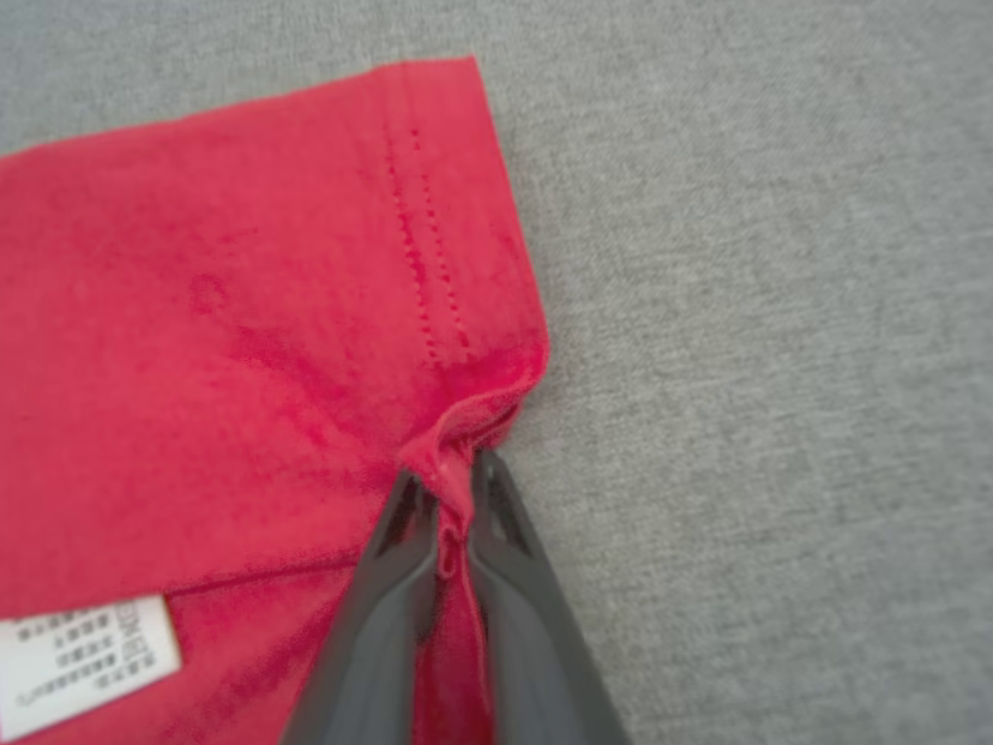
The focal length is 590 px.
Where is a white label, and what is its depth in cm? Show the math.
Pixel: (77, 662)
Opposite edges: (72, 610), (91, 709)
Span in pixels = sqrt((91 - 72)**2 + (709 - 610)**2) = 101 px
True span ~ 1.5 cm
Distance from the camera = focal length * true span / span in pixels = 590 * 1.5 / 101 = 8.8 cm
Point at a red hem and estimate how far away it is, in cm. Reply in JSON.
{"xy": [449, 482], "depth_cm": 8.7}
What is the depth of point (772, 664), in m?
0.080
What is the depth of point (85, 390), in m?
0.100
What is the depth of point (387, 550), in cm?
8.1
